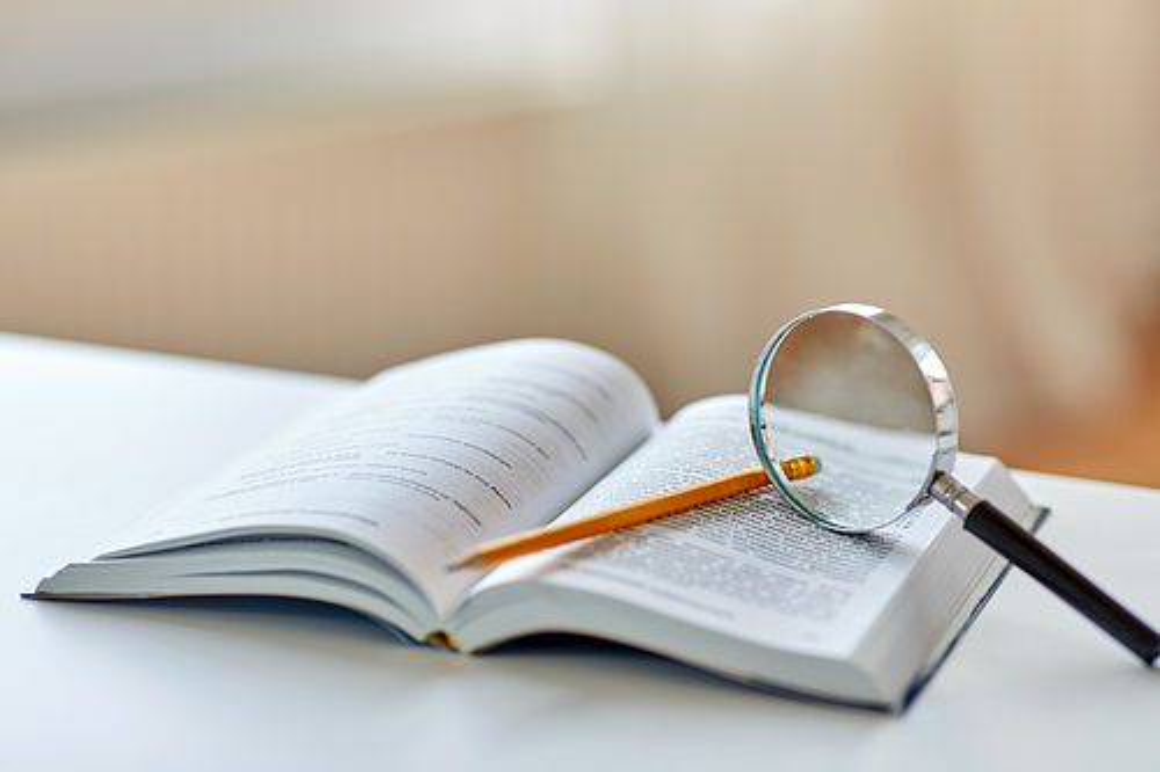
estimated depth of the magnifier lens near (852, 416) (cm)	65.7
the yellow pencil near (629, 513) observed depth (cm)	63.5
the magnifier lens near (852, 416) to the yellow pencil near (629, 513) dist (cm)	9.5
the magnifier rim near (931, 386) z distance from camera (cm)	62.0
